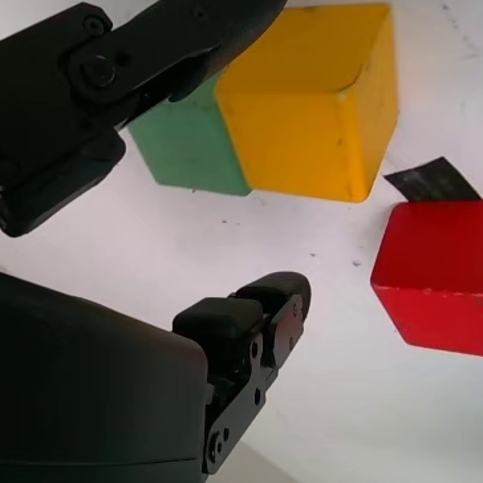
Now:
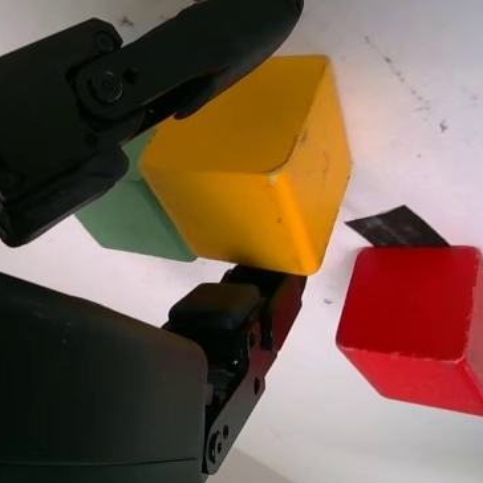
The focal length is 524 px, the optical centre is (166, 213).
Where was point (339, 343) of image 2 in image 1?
[373, 282]
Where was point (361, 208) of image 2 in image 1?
[401, 161]
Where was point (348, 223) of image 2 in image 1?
[386, 177]
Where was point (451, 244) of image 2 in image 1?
out of view
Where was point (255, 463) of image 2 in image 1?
[259, 458]
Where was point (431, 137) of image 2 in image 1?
[476, 85]
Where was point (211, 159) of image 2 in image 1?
[282, 84]
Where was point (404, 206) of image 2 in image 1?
[442, 157]
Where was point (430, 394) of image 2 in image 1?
[454, 336]
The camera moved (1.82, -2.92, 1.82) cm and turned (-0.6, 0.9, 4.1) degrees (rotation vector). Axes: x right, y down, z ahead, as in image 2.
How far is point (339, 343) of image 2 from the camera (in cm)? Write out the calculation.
Match in image 1: (373, 282)
Lens distortion: small
Corrected for the turn = (373, 282) rotated by (0.6, -0.9, -4.1) degrees = (367, 261)
Disparity in y = 261 - 343 = -82 px
Pixels from centre = 261 - 213 = 48 px
Depth = (focal length * move down - pixels from centre * move ahead) / disparity = (524 * (-2.92) - 48 * 1.82) / (-82) = (-1530.08 - 87.36) / (-82) = -1617.44 / (-82) = 19.7 cm
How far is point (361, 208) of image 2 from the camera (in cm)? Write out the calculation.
Match in image 1: (401, 161)
Lens distortion: small
Corrected for the turn = (401, 161) rotated by (0.6, -0.9, -4.1) degrees = (387, 140)
Disparity in y = 140 - 208 = -68 px
Pixels from centre = 140 - 213 = -73 px
Depth = (focal length * move down - pixels from centre * move ahead) / disparity = (524 * (-2.92) - (-73) * 1.82) / (-68) = (-1530.08 - (-132.86)) / (-68) = -1397.22 / (-68) = 20.5 cm
